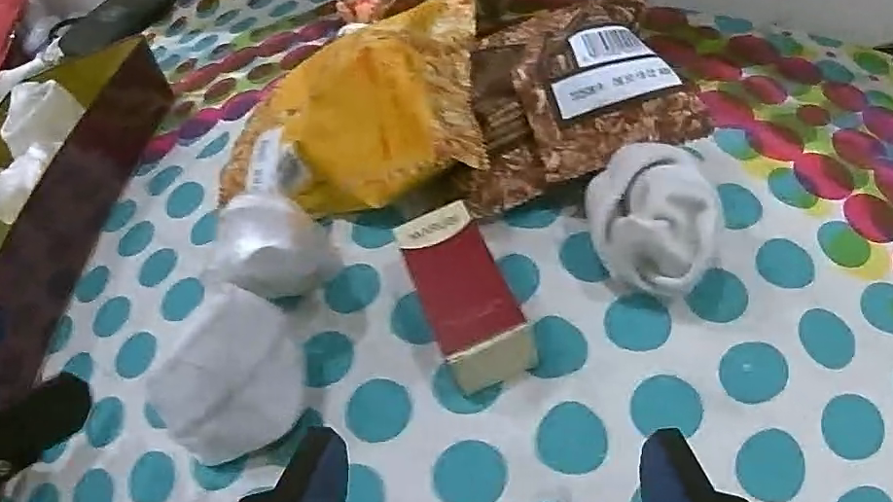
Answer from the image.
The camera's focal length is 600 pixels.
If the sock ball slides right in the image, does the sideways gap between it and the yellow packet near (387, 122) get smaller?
No
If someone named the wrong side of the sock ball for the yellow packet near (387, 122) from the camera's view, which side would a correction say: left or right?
Left
